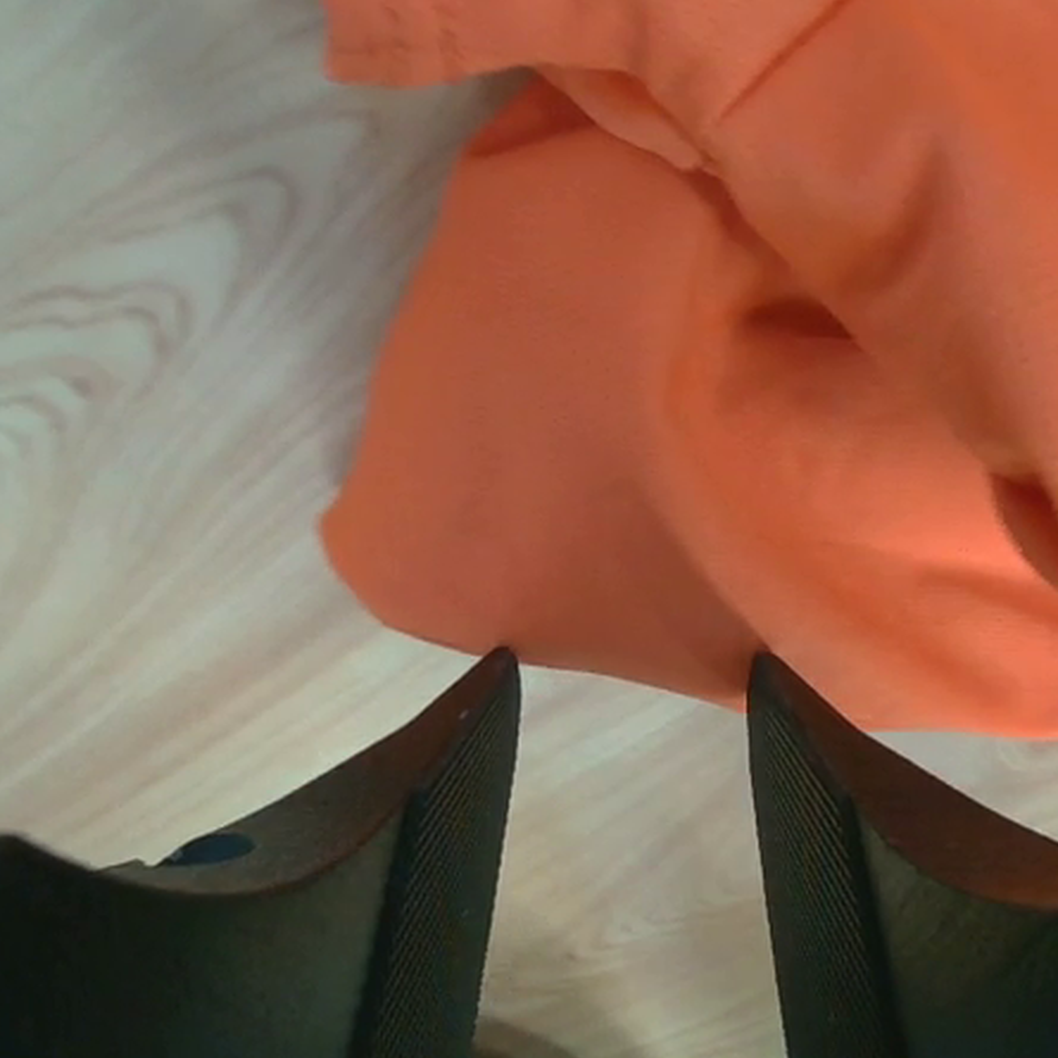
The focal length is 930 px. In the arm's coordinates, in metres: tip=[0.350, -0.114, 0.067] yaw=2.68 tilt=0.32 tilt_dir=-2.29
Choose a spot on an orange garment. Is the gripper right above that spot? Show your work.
Orange garment: pixel (904, 329)
Going straight down, the gripper lands at: (630, 663)
Gap right in the image ≈ 0.033 m
Gap up in the image ≈ 0.060 m
Image right, in the arm's axes = (cos(yaw), sin(yaw)) = (cos(2.68), sin(2.68)) = (-0.895, 0.445)
Image up, in the arm's axes = (-sin(yaw), cos(yaw)) = (-0.445, -0.895)
Move = gap right × image right + gap up × image up = 0.033 × (-0.895, 0.445) + 0.060 × (-0.445, -0.895) = (-0.056, -0.039) m
New position = tip + move = (0.350, -0.114) + (-0.056, -0.039) = (0.294, -0.153) m
Length of the move = √((-0.056)² + (-0.039)²) = 0.068 m
Lined up (within 0.02 m)? 0.068 ≥ 0.02, so no
